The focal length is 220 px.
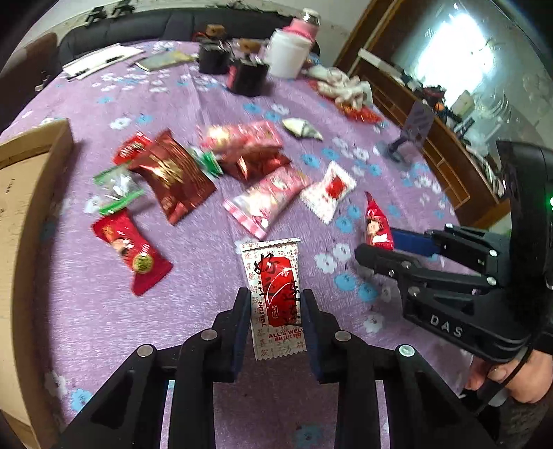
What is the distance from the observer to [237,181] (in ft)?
0.639

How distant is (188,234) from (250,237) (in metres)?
0.048

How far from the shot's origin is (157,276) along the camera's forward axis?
124 millimetres

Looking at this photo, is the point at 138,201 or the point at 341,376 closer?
the point at 341,376

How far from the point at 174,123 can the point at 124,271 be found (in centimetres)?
17.5

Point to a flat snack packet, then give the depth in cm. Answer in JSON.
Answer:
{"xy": [273, 294], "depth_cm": 11.7}

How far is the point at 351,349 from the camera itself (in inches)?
2.54

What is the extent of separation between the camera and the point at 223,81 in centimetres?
30.0

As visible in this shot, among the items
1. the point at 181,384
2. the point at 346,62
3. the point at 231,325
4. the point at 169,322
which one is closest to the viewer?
the point at 181,384

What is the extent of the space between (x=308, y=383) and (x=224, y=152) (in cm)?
21.8

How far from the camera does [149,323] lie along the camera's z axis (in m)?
0.110

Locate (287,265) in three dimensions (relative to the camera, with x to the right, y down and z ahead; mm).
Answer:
(7, 24, 125)

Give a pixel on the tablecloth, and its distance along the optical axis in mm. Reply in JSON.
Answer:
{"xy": [207, 249], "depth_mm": 152}

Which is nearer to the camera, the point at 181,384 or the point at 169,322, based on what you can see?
the point at 181,384

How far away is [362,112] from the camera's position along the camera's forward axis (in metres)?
0.392

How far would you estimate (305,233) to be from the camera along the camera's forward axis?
0.621ft

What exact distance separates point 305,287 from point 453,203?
3.058ft

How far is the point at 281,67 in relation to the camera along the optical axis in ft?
1.192

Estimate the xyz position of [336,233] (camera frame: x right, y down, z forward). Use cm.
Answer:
(5.8, 0.9, 20.2)

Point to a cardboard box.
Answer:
[19,214]
